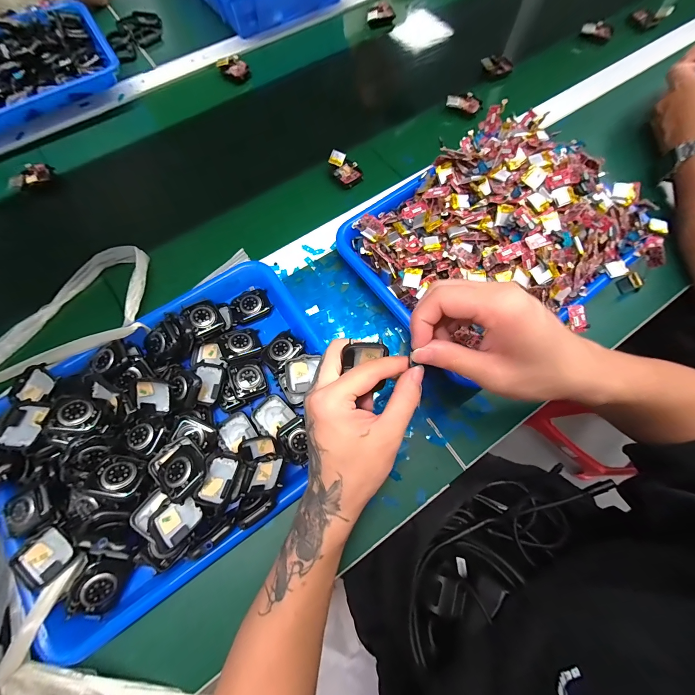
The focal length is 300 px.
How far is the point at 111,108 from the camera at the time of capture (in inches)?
19.03

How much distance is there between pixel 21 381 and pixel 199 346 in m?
0.16

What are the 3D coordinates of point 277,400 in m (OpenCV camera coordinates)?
(-0.074, 0.056, 0.317)

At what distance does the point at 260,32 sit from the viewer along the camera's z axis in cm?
53.1

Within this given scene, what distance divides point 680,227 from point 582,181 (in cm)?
17.8

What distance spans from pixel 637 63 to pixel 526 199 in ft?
2.93

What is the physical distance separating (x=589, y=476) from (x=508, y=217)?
100.3 cm

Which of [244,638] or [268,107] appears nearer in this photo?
[244,638]

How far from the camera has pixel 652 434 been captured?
26.8cm

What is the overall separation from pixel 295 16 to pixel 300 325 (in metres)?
0.61

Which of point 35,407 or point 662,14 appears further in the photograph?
point 662,14

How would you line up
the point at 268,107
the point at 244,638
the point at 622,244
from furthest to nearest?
the point at 268,107
the point at 622,244
the point at 244,638

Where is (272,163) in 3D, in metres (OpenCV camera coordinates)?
(-0.245, -0.600, 0.972)

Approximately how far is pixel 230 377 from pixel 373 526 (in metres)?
0.21

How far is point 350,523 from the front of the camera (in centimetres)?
20.6

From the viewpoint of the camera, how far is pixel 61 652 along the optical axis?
24.3cm

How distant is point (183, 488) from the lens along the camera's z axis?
0.846ft

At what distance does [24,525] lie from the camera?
0.26 m

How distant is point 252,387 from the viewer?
1.033 ft

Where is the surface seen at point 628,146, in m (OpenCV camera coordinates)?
(0.437, -0.312, 0.463)

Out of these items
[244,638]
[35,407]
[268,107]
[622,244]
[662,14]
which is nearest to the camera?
[244,638]

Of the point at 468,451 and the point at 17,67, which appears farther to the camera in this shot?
the point at 17,67

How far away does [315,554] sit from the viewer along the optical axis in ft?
0.67
